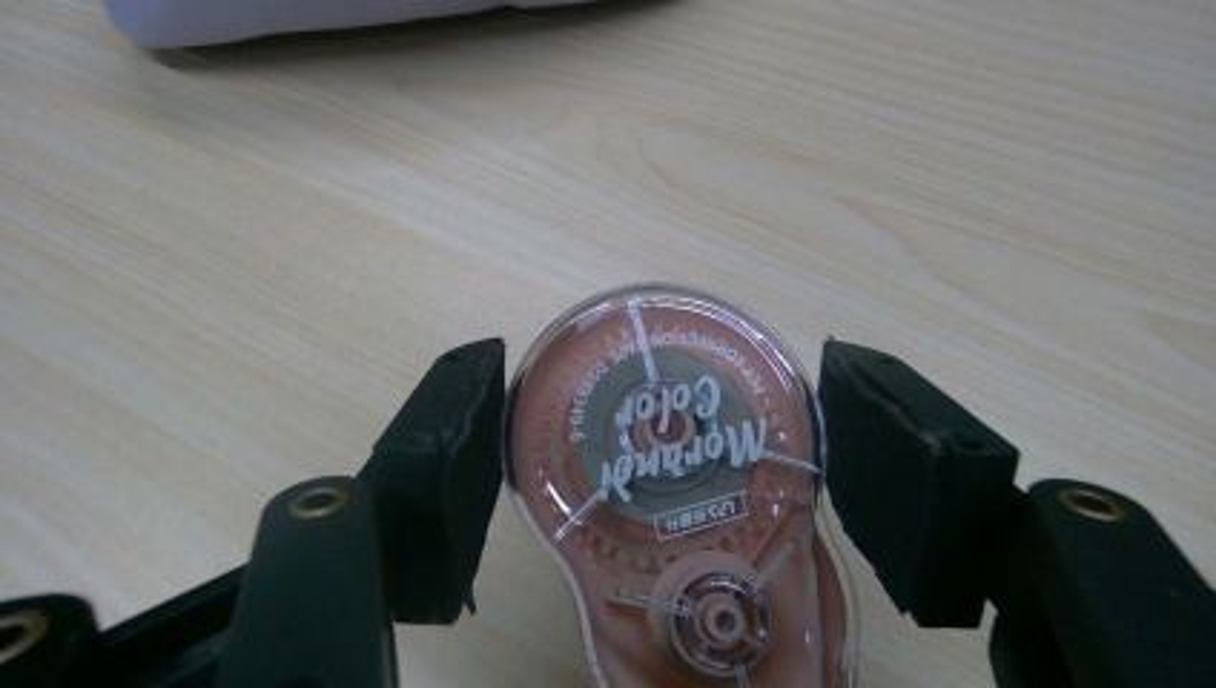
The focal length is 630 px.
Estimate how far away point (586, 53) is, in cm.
23.1
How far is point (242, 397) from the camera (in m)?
0.160
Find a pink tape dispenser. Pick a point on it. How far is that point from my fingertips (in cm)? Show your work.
Where the fingertips would meet: pixel (656, 379), depth ~ 11.2 cm
Pink tape dispenser: pixel (663, 445), depth ~ 8.1 cm
Forward = object depth - fingertip depth = 8.1 - 11.2 = -3.1 cm
Right of the fingertips ~ -0.1 cm
Down from the fingertips ~ 0.7 cm
Distance = sqrt(forward**2 + right**2 + down**2) = sqrt((-3.1)**2 + (-0.1)**2 + 0.7**2) = 3.2 cm
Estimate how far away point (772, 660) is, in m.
0.075
